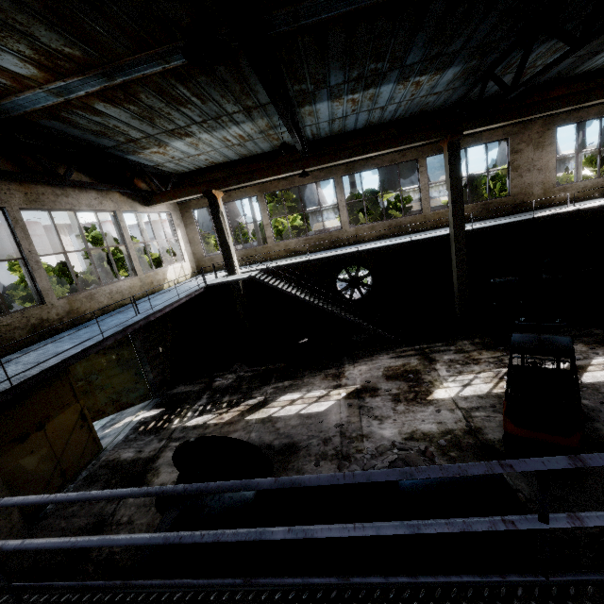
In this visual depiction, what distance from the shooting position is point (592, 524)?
1084 mm

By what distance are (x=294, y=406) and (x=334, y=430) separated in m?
1.93

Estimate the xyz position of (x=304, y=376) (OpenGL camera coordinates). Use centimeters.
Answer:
(9, -291, -1187)

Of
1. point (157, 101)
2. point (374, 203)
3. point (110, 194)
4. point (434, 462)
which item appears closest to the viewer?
point (434, 462)

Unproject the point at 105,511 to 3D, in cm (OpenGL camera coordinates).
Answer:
(-479, -509, -736)

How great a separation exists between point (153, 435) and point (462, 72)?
16270 mm

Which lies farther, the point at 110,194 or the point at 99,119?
the point at 110,194

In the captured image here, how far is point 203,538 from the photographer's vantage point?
52.3 inches

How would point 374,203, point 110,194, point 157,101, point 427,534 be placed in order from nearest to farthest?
point 427,534 → point 157,101 → point 110,194 → point 374,203

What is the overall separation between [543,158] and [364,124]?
8.48 metres

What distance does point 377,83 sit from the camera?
10016 millimetres

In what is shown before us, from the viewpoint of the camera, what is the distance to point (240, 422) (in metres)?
9.76

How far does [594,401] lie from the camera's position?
7.61m

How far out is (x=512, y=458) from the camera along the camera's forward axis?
652cm

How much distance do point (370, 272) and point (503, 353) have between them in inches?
293

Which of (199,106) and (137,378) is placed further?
(137,378)

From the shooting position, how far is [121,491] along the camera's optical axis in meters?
1.34

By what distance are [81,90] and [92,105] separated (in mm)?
781

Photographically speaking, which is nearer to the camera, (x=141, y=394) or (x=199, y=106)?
(x=199, y=106)

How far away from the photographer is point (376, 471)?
117 cm

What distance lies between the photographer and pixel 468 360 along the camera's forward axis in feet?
34.8

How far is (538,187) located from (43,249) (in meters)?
80.1

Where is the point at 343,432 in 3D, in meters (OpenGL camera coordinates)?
(1.13, -3.61, -8.34)
